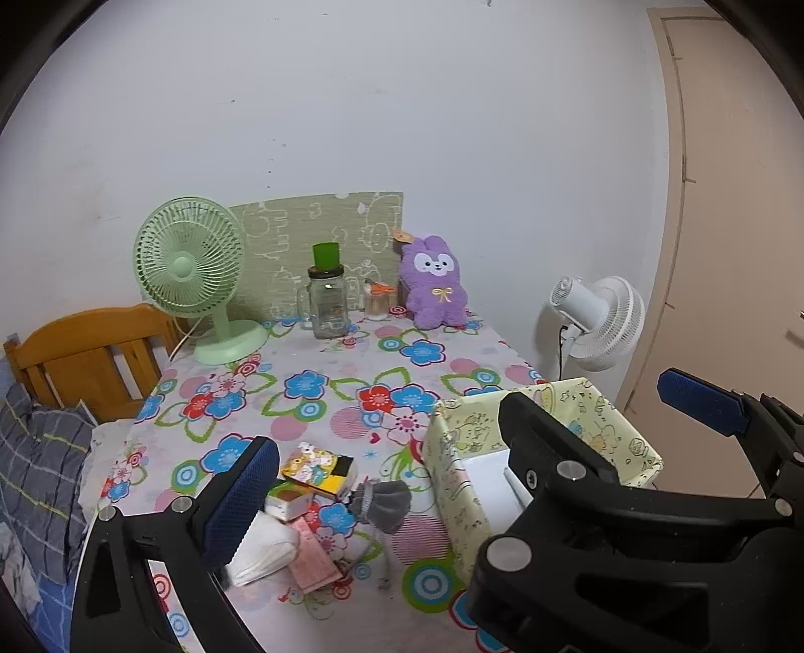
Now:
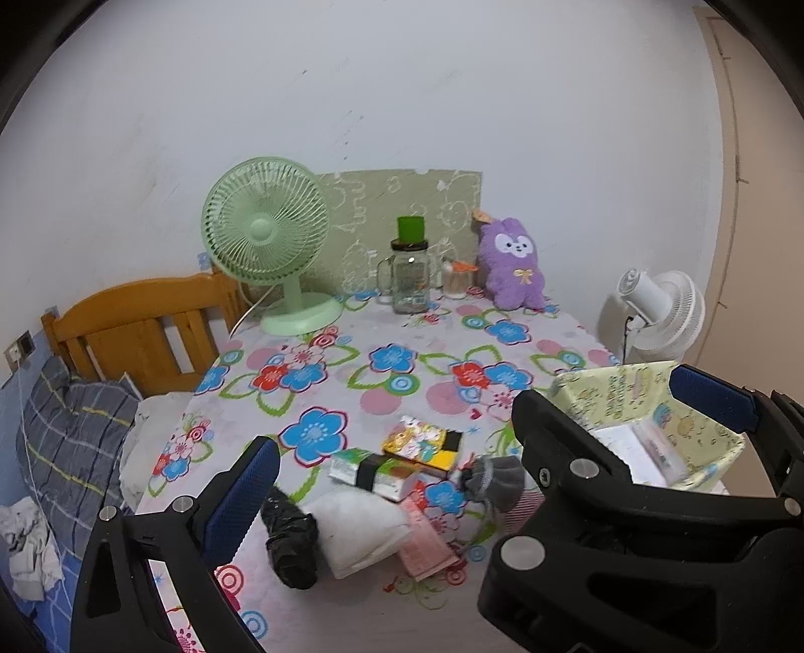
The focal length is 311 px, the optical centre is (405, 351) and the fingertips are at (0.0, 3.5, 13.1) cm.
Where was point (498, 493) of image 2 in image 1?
[379, 516]
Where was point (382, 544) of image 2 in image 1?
[266, 560]
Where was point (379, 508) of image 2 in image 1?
[270, 527]
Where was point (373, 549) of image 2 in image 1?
[261, 563]
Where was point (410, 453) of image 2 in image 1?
[303, 478]
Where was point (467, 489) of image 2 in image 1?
[352, 512]
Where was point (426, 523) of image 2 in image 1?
[314, 542]
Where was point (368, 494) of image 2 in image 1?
[262, 514]
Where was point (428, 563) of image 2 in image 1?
[315, 578]
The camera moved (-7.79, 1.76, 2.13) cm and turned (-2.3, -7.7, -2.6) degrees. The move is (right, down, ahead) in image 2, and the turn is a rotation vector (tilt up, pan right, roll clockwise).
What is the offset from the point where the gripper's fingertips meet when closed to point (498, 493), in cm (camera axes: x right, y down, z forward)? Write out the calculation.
Same point in image 1: (379, 516)
Lens distortion: too large to triangulate
Estimated depth ≈ 24.3 cm
Right of the camera ≈ 8.2 cm
Down from the camera ≈ 12.4 cm
Offset = (right, down, depth) − fingertips = (8.2, 12.4, 24.3) − (0.0, 3.5, 13.1) = (8.2, 8.9, 11.2) cm
Between the fingers? no
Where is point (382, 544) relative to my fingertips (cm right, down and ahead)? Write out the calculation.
Same point in image 1: (266, 560)
Lens distortion: too large to triangulate
Estimated depth ≈ 20.1 cm
Right of the camera ≈ -1.8 cm
Down from the camera ≈ 14.6 cm
Offset = (right, down, depth) − fingertips = (-1.8, 14.6, 20.1) − (0.0, 3.5, 13.1) = (-1.8, 11.1, 7.0) cm
Between the fingers? no
